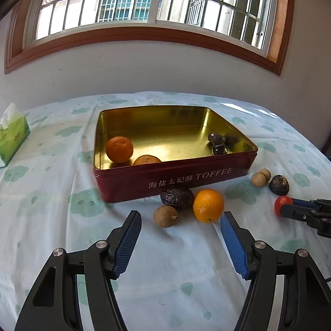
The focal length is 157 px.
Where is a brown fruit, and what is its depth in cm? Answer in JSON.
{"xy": [165, 216], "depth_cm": 15.1}
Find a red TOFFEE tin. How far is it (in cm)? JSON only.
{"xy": [179, 178], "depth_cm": 18.8}
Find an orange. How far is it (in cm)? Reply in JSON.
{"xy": [208, 205], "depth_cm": 15.7}
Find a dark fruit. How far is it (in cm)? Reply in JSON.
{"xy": [177, 197], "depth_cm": 16.1}
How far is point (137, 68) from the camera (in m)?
0.535
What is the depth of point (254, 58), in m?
0.593
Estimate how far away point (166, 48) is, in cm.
50.6
